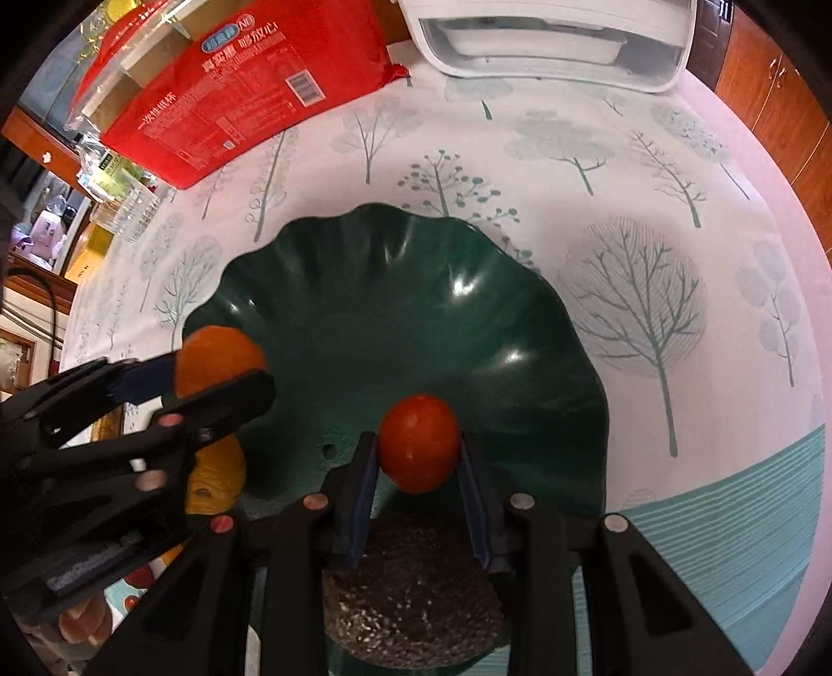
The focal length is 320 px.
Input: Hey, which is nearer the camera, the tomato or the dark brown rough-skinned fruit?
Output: the dark brown rough-skinned fruit
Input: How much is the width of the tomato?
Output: approximately 30 millimetres
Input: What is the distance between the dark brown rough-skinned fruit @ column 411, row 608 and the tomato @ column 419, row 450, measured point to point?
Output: approximately 54 millimetres
